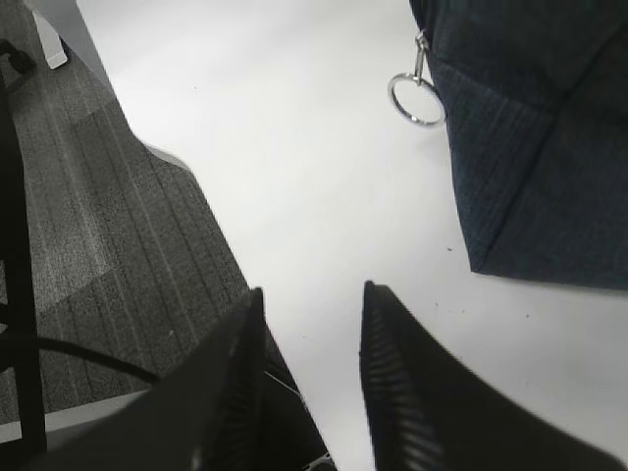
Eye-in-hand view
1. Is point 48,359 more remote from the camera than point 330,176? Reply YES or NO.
YES
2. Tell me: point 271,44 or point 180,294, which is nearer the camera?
Point 271,44
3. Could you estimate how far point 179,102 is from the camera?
Roughly 361 mm
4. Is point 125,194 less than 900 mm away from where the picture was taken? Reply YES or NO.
NO
